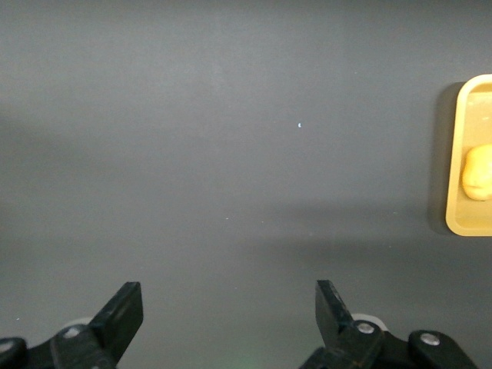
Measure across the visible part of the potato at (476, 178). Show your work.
Real size ≈ 8.9 cm
Edges: (476, 147), (476, 200)
Apparent size = 200 − 147 = 53 px
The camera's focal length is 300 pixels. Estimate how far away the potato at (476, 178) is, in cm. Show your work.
Depth = focal length × real size / apparent size = 300 × 8.9 / 53 = 50.4 cm
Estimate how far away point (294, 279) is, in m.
0.574
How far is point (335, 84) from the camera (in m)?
0.502
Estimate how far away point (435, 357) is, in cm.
8.9
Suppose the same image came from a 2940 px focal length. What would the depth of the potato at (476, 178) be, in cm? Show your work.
Depth = focal length × real size / apparent size = 2940 × 8.9 / 53 = 493.7 cm
